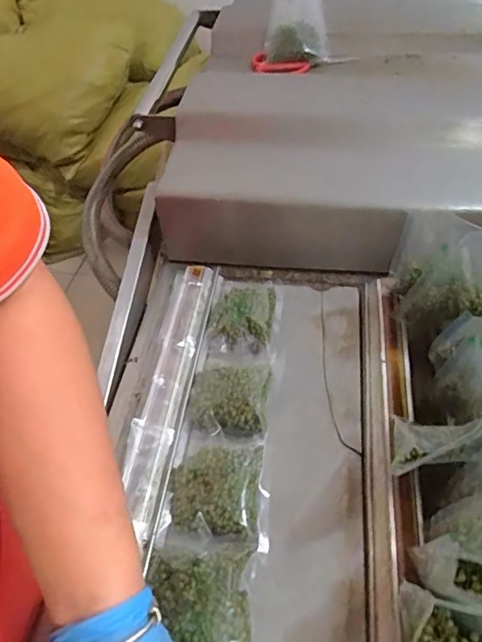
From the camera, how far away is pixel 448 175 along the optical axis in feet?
2.380

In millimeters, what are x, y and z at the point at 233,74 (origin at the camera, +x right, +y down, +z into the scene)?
(-13, -405, 837)

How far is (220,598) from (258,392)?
0.594ft

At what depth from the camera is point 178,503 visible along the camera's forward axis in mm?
432

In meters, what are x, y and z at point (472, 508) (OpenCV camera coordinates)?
(0.157, 0.127, 0.344)

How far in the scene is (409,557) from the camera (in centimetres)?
38.4

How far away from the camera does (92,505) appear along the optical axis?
0.980 ft

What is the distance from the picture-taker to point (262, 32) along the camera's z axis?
0.864 m

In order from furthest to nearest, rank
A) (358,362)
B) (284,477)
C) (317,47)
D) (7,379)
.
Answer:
(317,47) → (358,362) → (284,477) → (7,379)

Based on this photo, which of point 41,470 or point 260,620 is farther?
point 260,620

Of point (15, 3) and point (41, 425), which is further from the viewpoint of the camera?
point (15, 3)

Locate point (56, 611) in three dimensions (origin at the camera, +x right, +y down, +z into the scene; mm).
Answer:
(-104, 165, 288)

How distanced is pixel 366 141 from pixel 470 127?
14.4 cm

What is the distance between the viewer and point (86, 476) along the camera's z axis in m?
0.303

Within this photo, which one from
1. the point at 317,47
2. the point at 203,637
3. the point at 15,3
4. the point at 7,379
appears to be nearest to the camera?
the point at 7,379

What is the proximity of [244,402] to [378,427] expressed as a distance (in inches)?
5.05

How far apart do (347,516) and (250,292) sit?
0.865ft

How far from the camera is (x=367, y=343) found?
0.548 meters

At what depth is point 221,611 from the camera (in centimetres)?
36.3

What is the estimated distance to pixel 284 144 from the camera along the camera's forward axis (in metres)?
0.697

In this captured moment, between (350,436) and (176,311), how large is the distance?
0.755 ft

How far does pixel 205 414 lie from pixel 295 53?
2.139 feet

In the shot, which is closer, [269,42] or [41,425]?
[41,425]
